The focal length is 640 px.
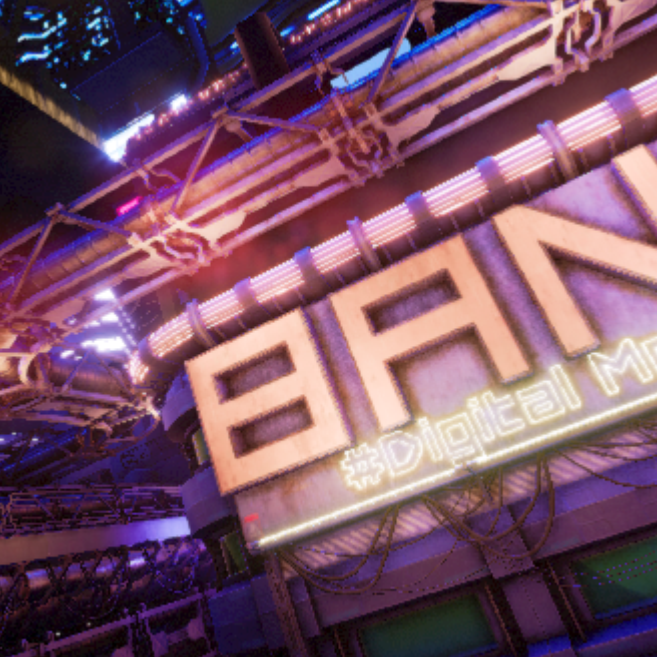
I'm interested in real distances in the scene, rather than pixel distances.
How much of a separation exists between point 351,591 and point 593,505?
544 cm

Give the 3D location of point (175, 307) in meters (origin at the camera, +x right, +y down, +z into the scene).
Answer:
(-5.03, -0.75, 20.28)

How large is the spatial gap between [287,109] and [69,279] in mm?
36891

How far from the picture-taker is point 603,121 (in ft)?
48.9

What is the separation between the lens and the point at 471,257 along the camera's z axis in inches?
567

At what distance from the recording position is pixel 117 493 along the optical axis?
37908 mm

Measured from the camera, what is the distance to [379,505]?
1476cm

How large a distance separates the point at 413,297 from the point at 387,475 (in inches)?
159

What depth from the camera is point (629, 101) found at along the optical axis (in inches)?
579

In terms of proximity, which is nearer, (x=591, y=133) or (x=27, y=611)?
(x=591, y=133)

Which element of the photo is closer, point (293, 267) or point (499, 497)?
point (499, 497)

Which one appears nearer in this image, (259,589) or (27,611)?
(259,589)

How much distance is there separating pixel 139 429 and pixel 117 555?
31752 mm

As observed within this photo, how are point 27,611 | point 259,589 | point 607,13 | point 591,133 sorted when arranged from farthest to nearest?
point 27,611 → point 259,589 → point 591,133 → point 607,13

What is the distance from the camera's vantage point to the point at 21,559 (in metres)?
17.5

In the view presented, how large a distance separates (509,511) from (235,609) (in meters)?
7.16

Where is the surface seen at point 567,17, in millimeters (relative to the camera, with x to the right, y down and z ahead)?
(4931, -6570, 13406)

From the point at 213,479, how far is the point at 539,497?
793 centimetres

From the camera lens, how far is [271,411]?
15252 mm

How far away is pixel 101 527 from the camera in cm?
2111

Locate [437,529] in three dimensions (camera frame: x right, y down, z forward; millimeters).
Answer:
(2303, 4368, 15304)

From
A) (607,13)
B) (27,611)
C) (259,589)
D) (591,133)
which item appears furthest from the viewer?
(27,611)

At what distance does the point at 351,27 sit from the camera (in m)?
55.1
